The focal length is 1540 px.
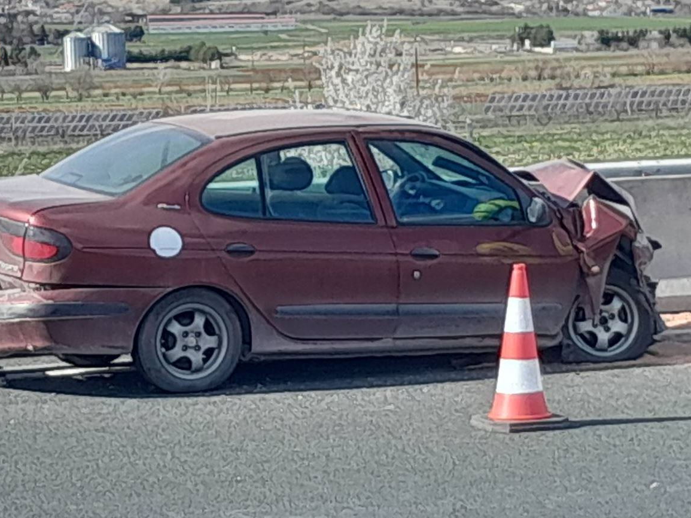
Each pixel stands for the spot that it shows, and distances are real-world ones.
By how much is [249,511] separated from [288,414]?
1714 mm

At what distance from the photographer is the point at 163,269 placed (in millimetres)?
7974

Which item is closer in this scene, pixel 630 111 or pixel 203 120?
pixel 203 120

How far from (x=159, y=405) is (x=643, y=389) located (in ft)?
8.60

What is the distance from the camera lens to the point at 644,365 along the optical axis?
9.08m

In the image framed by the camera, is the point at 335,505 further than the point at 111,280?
No

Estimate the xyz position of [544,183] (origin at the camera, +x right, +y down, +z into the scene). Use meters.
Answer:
(1.24, -0.47, 9.58)

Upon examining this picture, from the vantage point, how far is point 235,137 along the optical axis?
8344mm

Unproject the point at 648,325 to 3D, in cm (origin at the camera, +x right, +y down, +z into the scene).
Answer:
(179, 39, 909)

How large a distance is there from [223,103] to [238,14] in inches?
812

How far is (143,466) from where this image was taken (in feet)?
22.1

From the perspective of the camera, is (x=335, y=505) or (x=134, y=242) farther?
(x=134, y=242)

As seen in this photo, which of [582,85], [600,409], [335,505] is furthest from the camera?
[582,85]

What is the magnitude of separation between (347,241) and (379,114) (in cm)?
121

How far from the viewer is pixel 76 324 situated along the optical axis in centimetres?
785

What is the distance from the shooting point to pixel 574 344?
9.06m

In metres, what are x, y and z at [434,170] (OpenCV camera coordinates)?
(0.50, -0.50, 8.71)

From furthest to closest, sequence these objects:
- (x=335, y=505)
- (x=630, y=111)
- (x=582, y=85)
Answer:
(x=582, y=85), (x=630, y=111), (x=335, y=505)

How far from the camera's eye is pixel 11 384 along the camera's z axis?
27.5 ft

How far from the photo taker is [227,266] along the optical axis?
8.10 metres

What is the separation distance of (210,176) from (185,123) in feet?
2.46

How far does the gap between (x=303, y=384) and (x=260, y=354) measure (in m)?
0.35

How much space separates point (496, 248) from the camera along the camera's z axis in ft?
28.2
